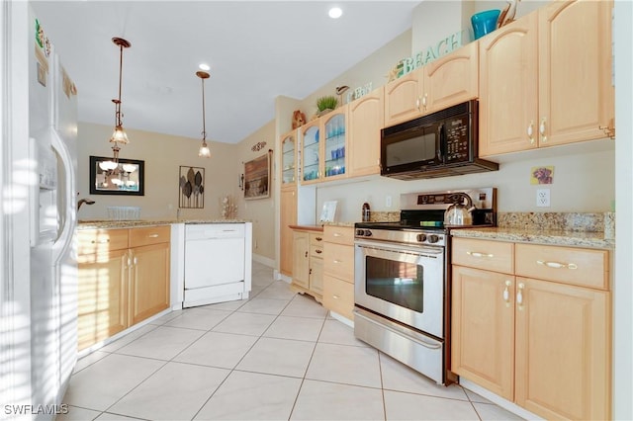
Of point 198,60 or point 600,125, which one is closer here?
point 600,125

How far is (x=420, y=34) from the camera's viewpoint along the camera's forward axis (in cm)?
239

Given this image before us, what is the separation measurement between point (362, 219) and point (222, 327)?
1758mm

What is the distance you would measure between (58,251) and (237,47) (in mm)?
2642

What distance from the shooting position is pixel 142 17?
2.55 m

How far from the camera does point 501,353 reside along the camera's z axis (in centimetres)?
141

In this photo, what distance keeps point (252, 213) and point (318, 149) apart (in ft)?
10.6

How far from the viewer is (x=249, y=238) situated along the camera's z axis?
10.8 feet

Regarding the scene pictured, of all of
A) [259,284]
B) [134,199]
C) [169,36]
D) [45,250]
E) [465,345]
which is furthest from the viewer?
[134,199]

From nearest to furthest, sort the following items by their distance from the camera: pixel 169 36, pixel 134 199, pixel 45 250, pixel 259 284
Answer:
1. pixel 45 250
2. pixel 169 36
3. pixel 259 284
4. pixel 134 199

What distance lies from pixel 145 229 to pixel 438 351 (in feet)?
7.95

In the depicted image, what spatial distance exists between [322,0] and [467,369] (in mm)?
2891

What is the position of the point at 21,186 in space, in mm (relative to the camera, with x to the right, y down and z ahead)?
(-1069, -88, 1014)

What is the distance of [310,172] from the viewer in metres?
3.74

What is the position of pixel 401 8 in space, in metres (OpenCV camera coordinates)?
(0.74, -1.78, 2.46)

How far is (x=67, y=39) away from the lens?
113 inches

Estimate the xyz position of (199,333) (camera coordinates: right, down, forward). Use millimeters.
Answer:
(-973, 1022, 2324)

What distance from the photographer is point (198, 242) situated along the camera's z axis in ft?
9.80

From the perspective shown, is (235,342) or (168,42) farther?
(168,42)

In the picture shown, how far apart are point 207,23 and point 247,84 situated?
1.29 metres

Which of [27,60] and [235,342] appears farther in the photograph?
[235,342]

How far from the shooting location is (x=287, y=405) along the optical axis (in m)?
1.45

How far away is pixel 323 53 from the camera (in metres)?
3.18
